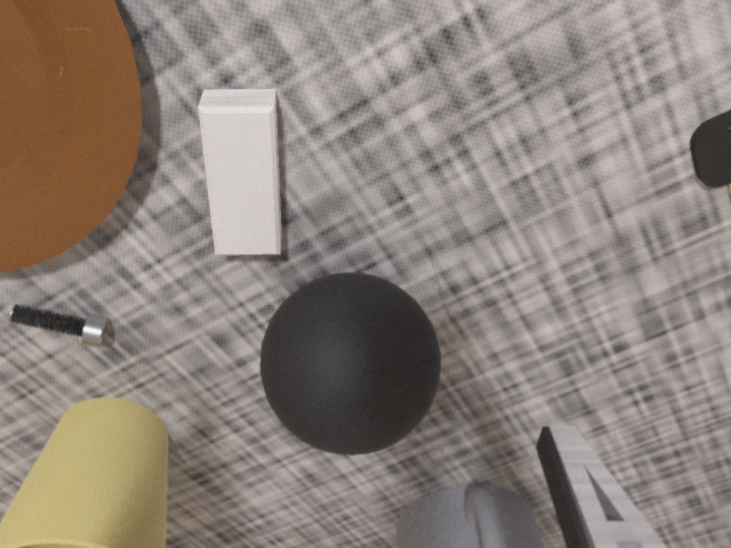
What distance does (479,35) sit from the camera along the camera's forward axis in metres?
0.213

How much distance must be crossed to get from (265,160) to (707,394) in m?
0.240

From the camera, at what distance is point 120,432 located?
0.282 m

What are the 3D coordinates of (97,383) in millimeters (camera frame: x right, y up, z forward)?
(-119, -49, 292)

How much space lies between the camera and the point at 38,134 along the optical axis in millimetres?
215

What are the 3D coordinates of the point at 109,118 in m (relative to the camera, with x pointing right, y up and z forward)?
(-0.080, 0.049, 0.204)

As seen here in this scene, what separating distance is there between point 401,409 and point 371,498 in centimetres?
15.4

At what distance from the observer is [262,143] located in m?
0.210

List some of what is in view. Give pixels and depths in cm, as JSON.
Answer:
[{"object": "bolt", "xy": [62, 323], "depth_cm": 25.9}, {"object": "ball", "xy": [350, 363], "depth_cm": 21.5}, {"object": "cup", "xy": [94, 483], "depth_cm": 25.5}, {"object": "block", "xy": [242, 169], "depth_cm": 21.5}]

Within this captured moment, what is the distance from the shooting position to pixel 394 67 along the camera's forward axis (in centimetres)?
21.6

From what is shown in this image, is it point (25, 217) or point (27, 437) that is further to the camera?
point (27, 437)

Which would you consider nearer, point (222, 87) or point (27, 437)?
point (222, 87)

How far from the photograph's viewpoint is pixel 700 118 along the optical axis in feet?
0.775

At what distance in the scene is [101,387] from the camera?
294mm

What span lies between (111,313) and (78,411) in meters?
0.056

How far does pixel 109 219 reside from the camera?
0.242m

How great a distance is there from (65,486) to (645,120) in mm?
251

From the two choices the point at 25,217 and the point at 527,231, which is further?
the point at 527,231
